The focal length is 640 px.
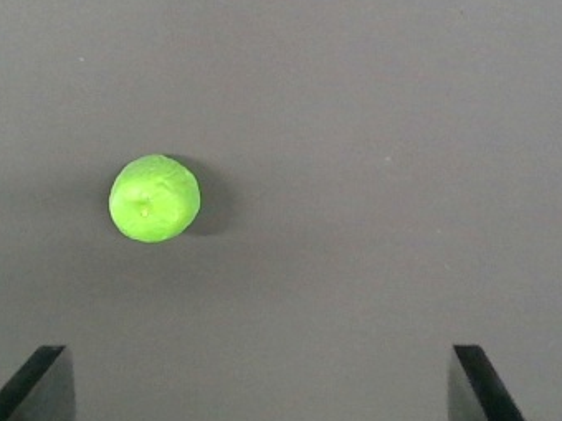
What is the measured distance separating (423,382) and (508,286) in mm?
130

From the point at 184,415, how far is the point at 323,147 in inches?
12.43

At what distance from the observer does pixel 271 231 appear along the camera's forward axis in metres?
0.61

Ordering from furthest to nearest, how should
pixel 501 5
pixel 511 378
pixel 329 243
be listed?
pixel 511 378, pixel 329 243, pixel 501 5

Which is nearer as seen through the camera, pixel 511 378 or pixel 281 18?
pixel 281 18

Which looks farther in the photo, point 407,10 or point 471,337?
point 471,337

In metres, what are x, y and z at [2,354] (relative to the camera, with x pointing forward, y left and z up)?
(0.665, 0.281, -0.144)

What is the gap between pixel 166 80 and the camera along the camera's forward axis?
1.868 feet

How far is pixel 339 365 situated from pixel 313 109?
26.1cm

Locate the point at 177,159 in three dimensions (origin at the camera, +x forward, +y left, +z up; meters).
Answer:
(0.593, 0.095, 0.048)

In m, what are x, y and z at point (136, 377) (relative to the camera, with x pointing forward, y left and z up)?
(0.669, 0.146, -0.167)

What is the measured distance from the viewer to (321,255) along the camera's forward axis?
0.62 metres

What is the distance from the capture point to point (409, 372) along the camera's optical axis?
658 millimetres

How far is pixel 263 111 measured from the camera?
57.6cm

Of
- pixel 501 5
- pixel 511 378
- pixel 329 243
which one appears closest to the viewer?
pixel 501 5

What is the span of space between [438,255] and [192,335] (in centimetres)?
25.4

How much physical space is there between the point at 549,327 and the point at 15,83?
0.56 meters

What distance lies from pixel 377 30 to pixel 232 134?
0.16m

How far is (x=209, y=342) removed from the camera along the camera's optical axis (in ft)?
2.15

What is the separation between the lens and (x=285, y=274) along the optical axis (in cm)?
62.8

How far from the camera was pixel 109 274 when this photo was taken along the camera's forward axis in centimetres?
63.3

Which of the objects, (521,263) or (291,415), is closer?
(521,263)

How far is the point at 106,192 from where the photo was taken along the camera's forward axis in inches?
23.84
